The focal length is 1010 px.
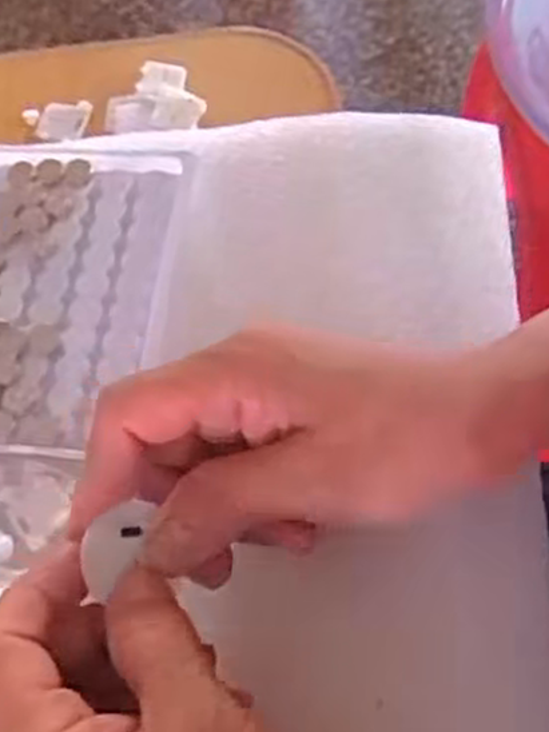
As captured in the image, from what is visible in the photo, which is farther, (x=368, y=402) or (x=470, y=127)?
(x=470, y=127)

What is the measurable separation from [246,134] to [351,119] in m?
0.04

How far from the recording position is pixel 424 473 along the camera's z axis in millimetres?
284

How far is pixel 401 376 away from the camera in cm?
28.7

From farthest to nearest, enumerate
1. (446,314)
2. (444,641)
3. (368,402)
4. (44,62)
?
(44,62), (446,314), (444,641), (368,402)

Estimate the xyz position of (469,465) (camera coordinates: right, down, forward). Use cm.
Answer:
(5.7, 2.9, 28.7)

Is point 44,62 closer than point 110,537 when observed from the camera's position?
No

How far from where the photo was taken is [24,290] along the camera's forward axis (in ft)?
1.29

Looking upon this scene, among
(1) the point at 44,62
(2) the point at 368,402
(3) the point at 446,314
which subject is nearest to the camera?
(2) the point at 368,402

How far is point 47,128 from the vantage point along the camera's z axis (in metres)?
0.44

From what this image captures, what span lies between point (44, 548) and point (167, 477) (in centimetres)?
6.7

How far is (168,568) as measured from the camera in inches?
11.67

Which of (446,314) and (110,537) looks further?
(446,314)

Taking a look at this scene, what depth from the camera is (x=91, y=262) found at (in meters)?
0.40

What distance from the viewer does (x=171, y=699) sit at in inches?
10.16

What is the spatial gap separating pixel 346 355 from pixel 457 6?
3.976ft

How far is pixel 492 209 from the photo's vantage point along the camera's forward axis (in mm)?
399

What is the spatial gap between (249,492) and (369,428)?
3.8cm

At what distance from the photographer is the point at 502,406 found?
0.958 feet

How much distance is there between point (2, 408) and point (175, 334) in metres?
0.07

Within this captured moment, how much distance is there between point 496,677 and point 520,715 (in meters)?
0.01

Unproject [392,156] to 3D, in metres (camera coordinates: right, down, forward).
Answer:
(0.047, -0.082, 0.399)

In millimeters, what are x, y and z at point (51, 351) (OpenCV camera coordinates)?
(-79, -4, 376)
